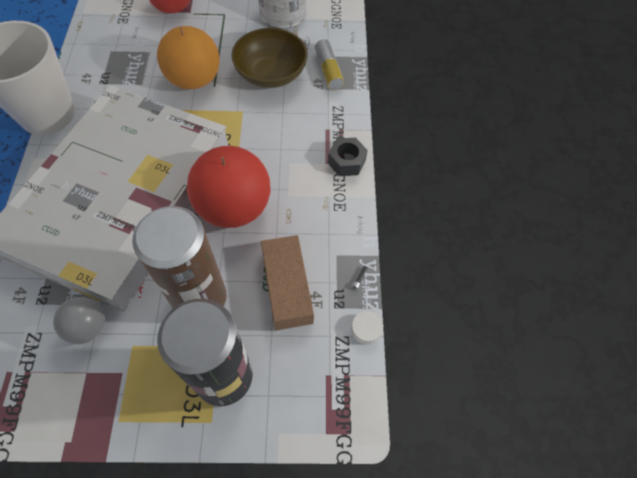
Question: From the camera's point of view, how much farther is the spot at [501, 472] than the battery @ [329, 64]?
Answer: Around 46.3 centimeters.

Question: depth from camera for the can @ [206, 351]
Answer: Around 32.8 centimeters.

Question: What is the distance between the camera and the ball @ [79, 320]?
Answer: Around 43.2 centimeters.

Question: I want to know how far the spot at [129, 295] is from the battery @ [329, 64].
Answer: Around 36.0 centimeters.

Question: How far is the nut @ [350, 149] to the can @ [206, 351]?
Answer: Around 31.7 centimeters.

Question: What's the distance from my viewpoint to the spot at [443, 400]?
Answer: Around 114.4 centimeters.

